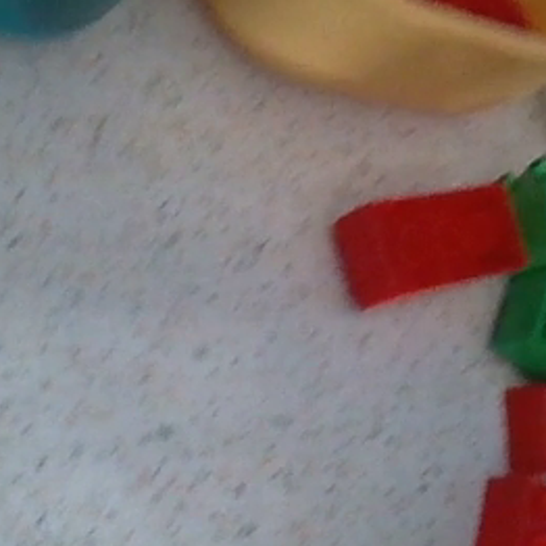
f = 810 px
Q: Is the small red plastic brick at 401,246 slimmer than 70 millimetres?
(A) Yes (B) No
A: A
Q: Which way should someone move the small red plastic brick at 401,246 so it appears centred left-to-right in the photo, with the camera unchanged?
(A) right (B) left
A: B
